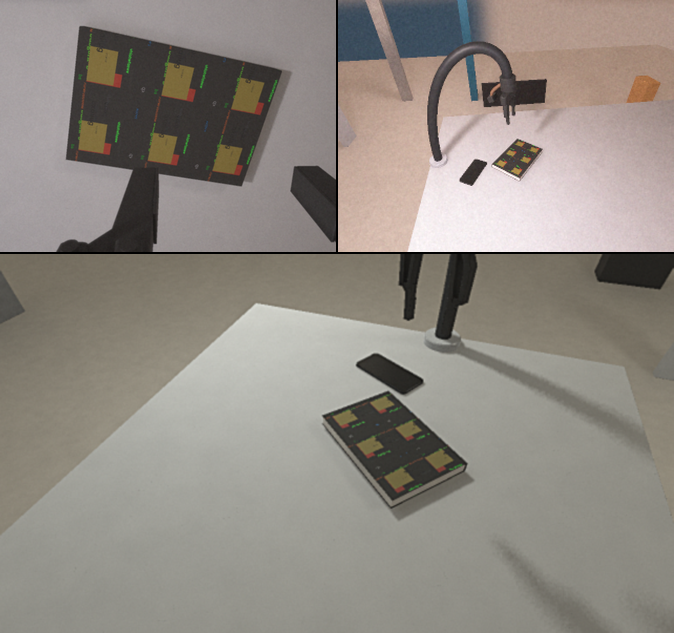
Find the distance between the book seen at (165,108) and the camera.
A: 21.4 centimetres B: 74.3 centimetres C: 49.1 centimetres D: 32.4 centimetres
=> D
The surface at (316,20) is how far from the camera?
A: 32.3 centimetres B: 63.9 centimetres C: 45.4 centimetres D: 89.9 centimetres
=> A
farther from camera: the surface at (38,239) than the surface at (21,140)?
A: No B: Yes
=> B
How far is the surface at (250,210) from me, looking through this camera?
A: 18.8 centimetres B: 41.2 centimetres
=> B
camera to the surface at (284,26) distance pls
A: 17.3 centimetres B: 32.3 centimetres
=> B
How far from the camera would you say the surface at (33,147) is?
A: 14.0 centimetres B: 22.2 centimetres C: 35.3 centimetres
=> C
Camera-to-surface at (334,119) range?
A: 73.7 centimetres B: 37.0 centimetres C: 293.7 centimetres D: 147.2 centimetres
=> B
